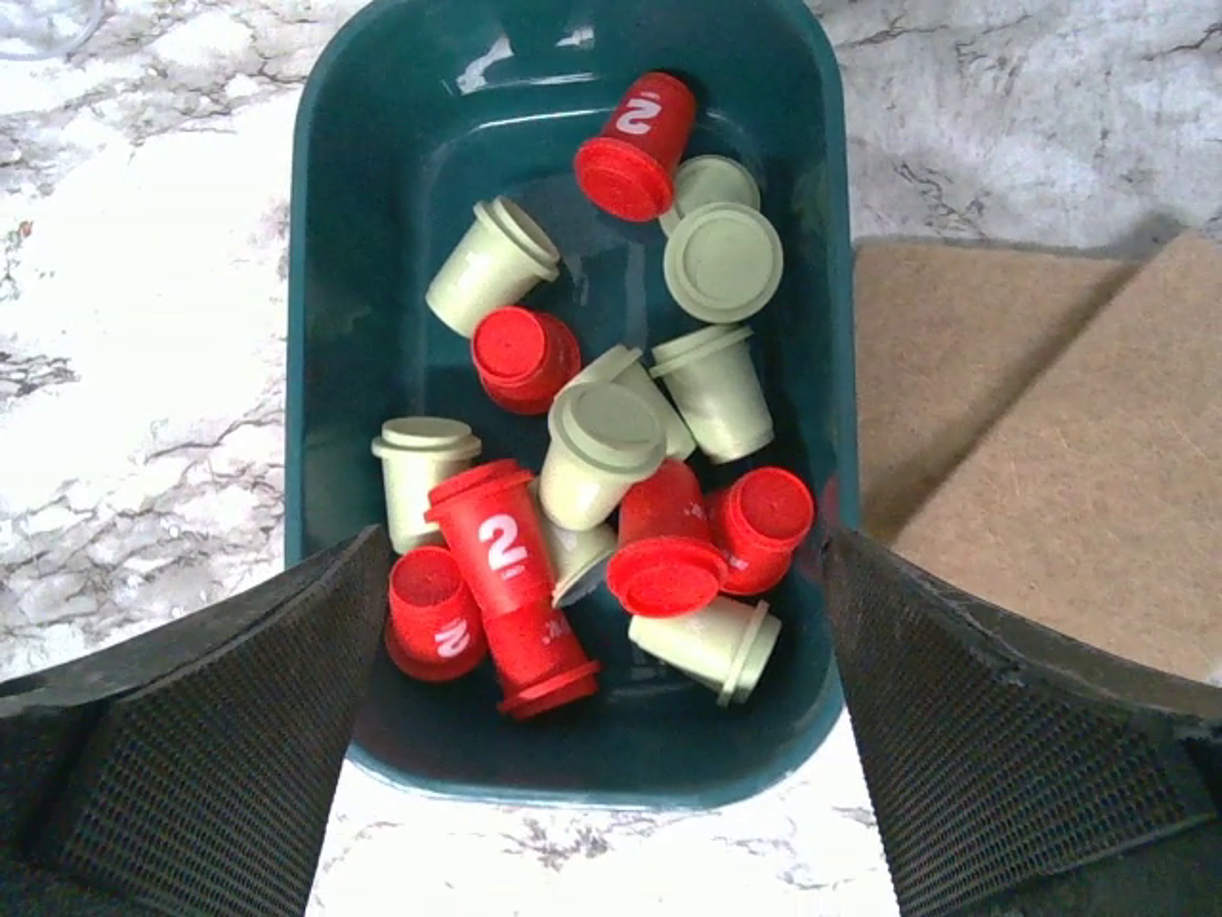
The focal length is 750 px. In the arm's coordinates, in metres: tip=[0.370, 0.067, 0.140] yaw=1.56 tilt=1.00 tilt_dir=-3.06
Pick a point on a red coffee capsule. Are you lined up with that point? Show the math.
Red coffee capsule: pixel (669, 564)
Where the gripper would land if lowered vertically: (629, 552)
Offset right in the image: about 0.011 m
Offset up in the image: about -0.003 m
Image right, in the arm's axes = (cos(yaw), sin(yaw)) = (cos(1.56), sin(1.56)) = (0.011, 1.000)
Image up, in the arm's axes = (-sin(yaw), cos(yaw)) = (-1.000, 0.011)
Move = offset right * image right + offset up * image up = 0.011 * (0.011, 1.000) + (-0.003) * (-1.000, 0.011) = (0.003, 0.011) m
Target = tip + move = (0.370, 0.067) + (0.003, 0.011) = (0.373, 0.078) m
Distance to move = sqrt(0.003^2 + 0.011^2) = 0.011 m
Lined up (within 0.02 m)? 0.011 < 0.02, so yes
